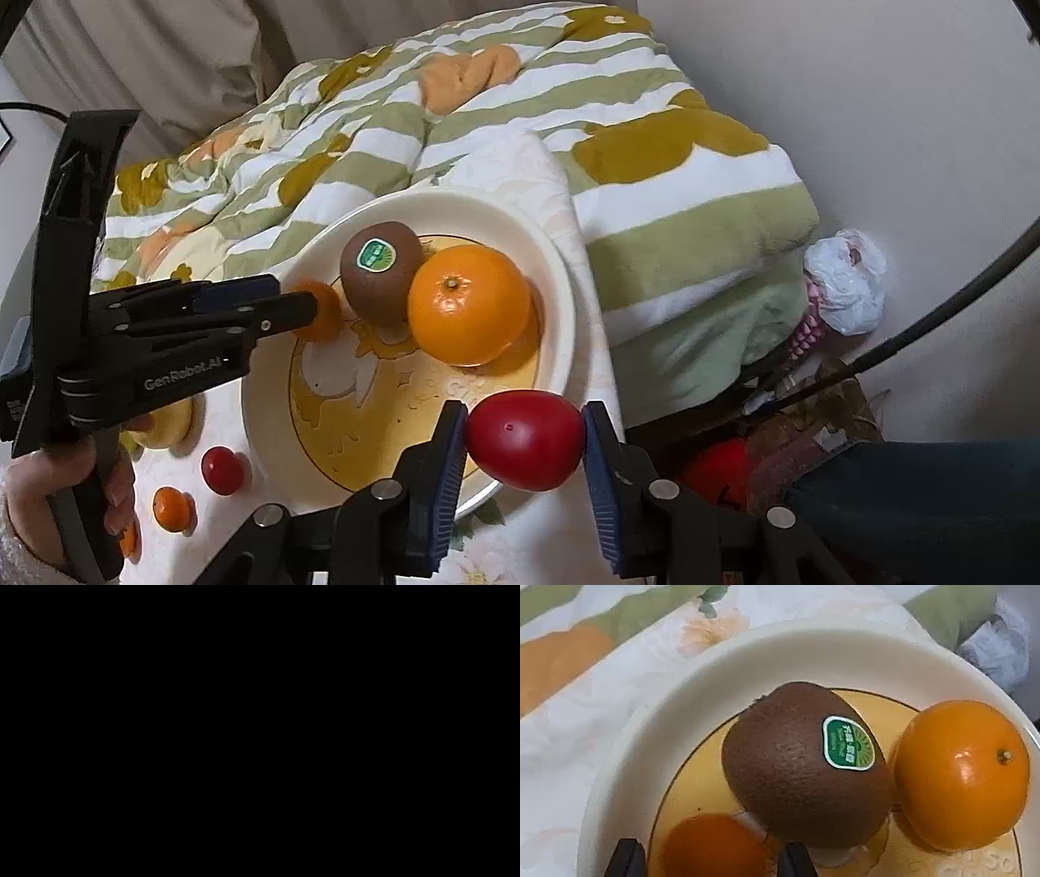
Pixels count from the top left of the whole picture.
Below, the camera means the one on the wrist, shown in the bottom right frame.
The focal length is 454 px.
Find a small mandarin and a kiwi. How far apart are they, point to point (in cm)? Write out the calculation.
Small mandarin: pixel (712, 871), depth ≈ 13.8 cm
Kiwi: pixel (801, 776), depth ≈ 14.0 cm
Gap in the image plane ≈ 4.1 cm
Depth gap = 14.0 - 13.8 = 0.2 cm
Straight-line distance = √(gap in the image plane² + depth gap²) = √(4.1² + 0.2²) = 4.1 cm
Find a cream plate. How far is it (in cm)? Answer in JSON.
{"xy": [641, 744], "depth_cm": 15.5}
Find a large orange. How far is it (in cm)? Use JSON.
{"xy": [962, 772], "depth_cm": 13.7}
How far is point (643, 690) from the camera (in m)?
0.21
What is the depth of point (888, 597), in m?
0.23
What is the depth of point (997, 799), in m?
0.14
